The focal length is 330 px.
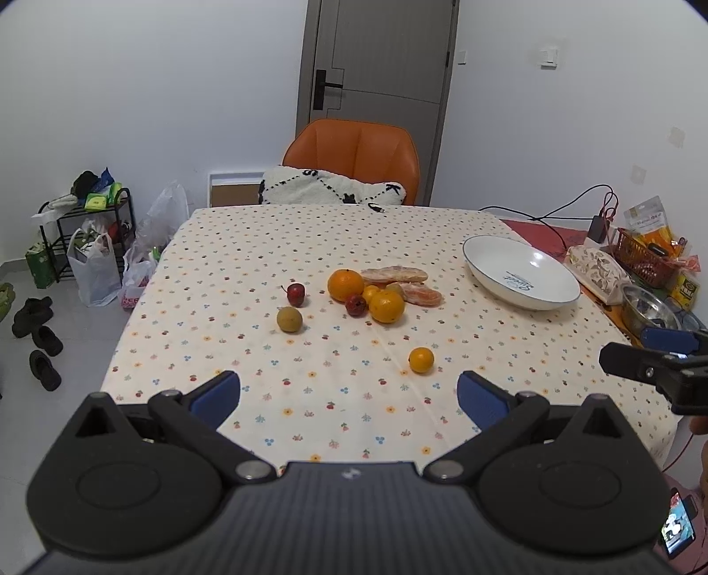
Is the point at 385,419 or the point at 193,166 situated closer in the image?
the point at 385,419

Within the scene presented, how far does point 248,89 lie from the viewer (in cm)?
148.7

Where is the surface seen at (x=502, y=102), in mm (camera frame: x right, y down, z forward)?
(733, -933, 1267)

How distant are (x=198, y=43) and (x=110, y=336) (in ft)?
5.293

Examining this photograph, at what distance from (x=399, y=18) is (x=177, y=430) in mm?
2127

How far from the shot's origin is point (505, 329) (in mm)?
394

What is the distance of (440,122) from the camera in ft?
5.970

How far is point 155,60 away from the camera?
1.220 meters

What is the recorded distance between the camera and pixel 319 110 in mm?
1647

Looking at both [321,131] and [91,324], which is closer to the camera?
[321,131]

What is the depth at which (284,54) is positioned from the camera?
1.417 metres

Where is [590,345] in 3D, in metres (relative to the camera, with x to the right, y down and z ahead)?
(0.346, 0.072, 0.379)

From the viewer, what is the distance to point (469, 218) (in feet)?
2.438

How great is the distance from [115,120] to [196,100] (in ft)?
1.707

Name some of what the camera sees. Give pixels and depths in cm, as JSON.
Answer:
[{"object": "desk", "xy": [310, 390], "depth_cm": 29.1}, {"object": "door", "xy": [379, 65], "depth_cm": 155.4}, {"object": "chair", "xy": [355, 150], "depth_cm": 112.0}, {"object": "small orange citrus", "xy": [420, 358], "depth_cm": 31.3}, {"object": "dull yellow-green round fruit", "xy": [290, 318], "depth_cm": 34.4}]

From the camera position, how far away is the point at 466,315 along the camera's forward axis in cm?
41.2

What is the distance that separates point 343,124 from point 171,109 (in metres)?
1.102

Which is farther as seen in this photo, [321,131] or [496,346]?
[321,131]
